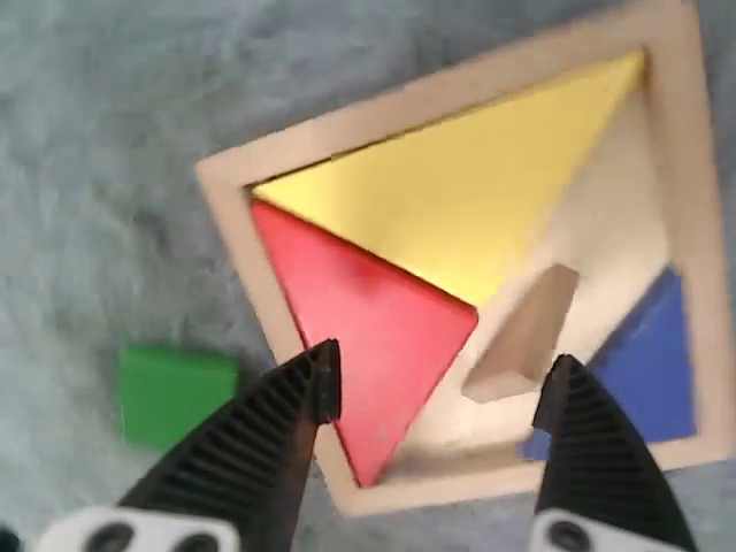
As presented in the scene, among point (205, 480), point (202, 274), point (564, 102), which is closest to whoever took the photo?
point (205, 480)

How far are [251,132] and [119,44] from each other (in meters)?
0.044

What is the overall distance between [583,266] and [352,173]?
0.221 feet

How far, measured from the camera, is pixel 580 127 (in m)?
0.124

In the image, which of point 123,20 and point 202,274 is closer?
point 123,20

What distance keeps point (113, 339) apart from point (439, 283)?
0.122m

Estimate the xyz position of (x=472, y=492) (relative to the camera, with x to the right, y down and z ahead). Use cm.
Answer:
(3.4, 7.0, 16.4)

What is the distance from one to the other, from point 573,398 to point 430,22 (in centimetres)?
9.4

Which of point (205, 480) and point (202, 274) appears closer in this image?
point (205, 480)

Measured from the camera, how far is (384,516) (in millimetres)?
189

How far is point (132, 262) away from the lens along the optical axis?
0.569 feet

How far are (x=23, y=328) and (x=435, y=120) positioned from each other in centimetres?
17.3

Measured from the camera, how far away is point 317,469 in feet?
0.617

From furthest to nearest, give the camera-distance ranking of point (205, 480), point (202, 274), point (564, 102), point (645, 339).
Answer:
1. point (202, 274)
2. point (645, 339)
3. point (564, 102)
4. point (205, 480)

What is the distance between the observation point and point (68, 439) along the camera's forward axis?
20.8 cm

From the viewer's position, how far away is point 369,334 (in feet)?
0.499

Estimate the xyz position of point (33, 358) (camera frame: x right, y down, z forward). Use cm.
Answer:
(-12.6, 3.4, 20.2)

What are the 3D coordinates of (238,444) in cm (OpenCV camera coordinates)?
(-2.2, 3.1, 9.2)

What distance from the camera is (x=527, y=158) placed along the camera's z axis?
0.128m

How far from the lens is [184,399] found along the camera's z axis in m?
0.180

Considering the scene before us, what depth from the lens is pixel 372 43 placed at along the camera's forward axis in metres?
0.134

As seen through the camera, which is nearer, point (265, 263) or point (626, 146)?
point (626, 146)

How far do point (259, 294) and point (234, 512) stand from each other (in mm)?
80
